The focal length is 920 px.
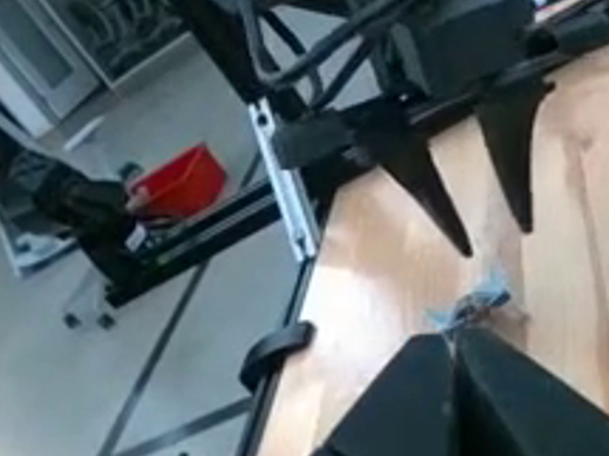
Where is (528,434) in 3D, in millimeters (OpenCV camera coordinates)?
(19, 17, 76)

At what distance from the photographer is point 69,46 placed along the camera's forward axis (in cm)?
529.1

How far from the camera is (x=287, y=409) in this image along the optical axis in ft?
1.89

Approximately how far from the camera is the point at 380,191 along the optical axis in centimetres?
77.6

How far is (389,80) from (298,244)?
32.8cm

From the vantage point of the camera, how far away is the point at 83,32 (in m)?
5.29

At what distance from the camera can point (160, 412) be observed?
109.52 inches

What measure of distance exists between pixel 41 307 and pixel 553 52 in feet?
13.38

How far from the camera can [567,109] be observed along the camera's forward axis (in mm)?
674

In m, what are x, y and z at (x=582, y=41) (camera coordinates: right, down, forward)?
(0.225, -0.151, 0.724)

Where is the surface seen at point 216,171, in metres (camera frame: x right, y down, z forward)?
(-0.383, -0.255, 4.110)

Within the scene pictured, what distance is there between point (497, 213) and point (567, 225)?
7.5 centimetres

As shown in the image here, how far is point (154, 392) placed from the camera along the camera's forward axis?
9.548 ft

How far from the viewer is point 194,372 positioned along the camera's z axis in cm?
285.4

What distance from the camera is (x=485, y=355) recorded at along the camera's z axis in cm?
9.5
